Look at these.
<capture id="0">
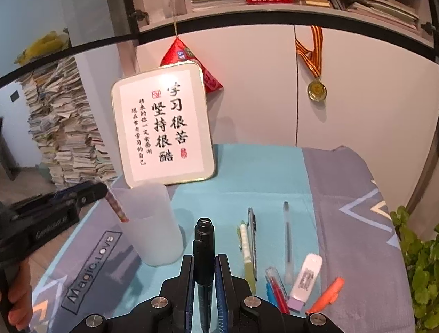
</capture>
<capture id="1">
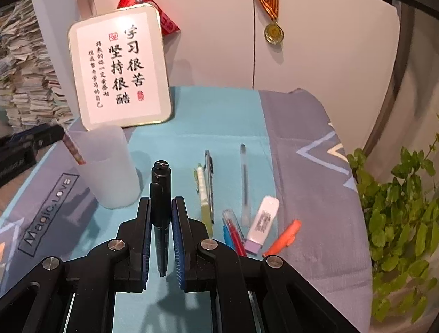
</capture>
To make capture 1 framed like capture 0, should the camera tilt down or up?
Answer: up
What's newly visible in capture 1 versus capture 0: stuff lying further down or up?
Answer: down
